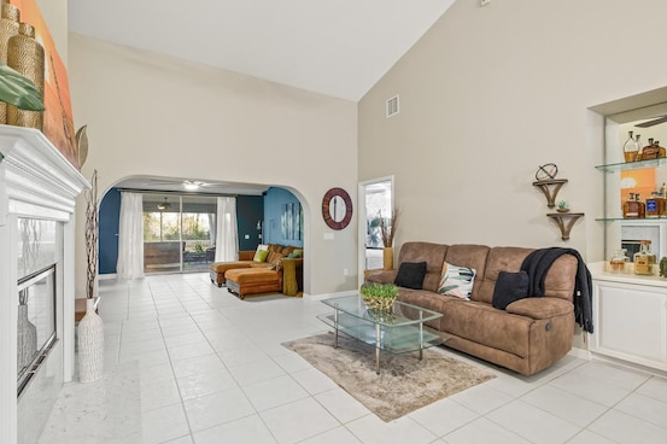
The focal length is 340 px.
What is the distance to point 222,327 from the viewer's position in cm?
426

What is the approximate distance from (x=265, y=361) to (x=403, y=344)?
1303 millimetres

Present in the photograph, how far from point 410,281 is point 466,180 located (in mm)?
1509

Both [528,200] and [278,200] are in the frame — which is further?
[278,200]

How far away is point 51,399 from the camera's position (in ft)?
7.45

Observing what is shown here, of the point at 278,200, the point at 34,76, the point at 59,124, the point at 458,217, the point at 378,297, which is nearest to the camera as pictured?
the point at 34,76

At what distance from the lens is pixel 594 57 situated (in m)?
3.25

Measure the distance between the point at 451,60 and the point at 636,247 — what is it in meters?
3.09

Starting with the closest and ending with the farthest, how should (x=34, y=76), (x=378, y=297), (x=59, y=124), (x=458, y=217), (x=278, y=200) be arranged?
(x=34, y=76) → (x=59, y=124) → (x=378, y=297) → (x=458, y=217) → (x=278, y=200)

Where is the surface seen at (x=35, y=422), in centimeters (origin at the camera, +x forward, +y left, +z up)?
(191, 172, -116)

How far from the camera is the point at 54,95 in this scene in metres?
2.38

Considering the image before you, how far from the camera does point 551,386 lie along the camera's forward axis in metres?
2.65

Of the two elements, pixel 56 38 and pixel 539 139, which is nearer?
pixel 56 38

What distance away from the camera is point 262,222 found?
10728mm

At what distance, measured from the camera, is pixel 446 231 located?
4.63 m

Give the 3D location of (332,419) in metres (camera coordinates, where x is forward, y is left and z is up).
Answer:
(2.19, 0.01, -1.31)

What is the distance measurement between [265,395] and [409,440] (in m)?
1.11

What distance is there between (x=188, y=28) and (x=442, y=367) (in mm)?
4845

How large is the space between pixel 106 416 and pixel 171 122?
3.69 meters

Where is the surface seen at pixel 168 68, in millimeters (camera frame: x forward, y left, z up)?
(4681, 2269, 2108)

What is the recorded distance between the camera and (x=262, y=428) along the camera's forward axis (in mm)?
2092

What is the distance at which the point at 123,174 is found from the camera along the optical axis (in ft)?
14.2

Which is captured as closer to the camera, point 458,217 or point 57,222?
point 57,222
